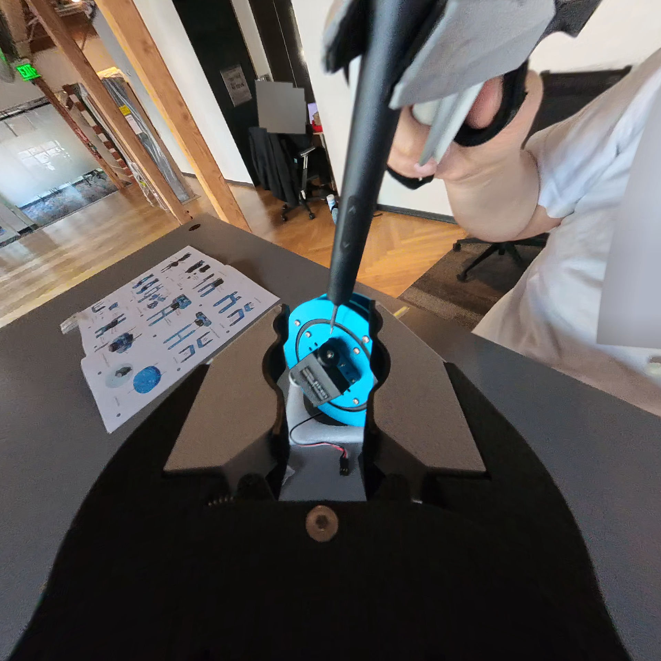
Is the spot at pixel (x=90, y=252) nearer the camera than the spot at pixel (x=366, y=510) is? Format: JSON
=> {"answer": false}
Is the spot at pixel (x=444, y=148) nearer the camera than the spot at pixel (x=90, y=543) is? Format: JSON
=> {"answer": false}
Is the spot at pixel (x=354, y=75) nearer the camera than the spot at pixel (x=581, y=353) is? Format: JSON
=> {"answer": true}
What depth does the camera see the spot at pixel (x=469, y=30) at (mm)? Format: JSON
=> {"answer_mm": 75}
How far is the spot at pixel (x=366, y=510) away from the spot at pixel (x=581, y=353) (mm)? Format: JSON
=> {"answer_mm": 318}
